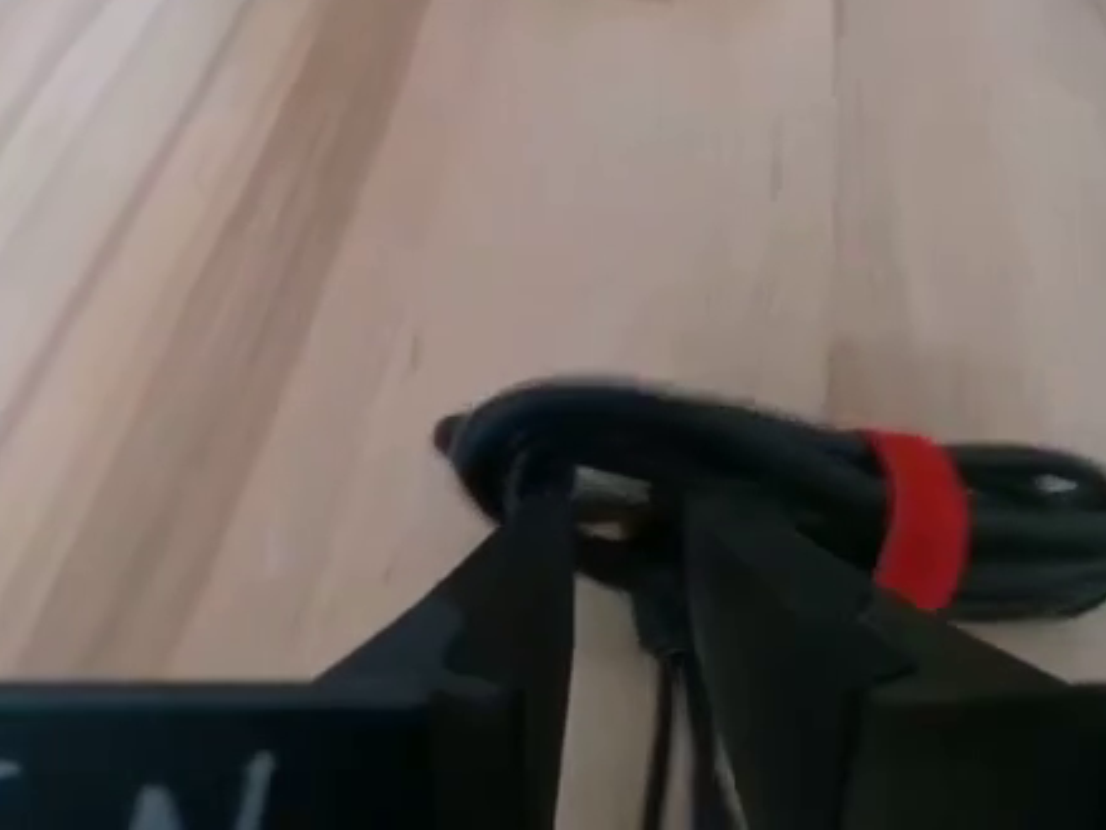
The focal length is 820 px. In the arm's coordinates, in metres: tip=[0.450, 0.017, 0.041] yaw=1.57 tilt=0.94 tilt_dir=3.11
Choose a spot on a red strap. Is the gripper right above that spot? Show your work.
Red strap: at (920, 556)
Spot straight below the gripper: (628, 551)
Error right in the image ~ 0.040 m
Error up in the image ~ -0.002 m
Image right, in the arm's axes = (cos(yaw), sin(yaw)) = (cos(1.57), sin(1.57)) = (0.001, 1.000)
Image up, in the arm's axes = (-sin(yaw), cos(yaw)) = (-1.000, 0.001)
Move = error right * image right + error up * image up = 0.040 * (0.001, 1.000) + (-0.002) * (-1.000, 0.001) = (0.002, 0.040) m
Target = tip + move = (0.450, 0.017) + (0.002, 0.040) = (0.452, 0.057) m
Distance to move = sqrt(0.002**2 + 0.040**2) = 0.040 m
Lined up (within 0.02 m)? 0.040 >= 0.02, so no
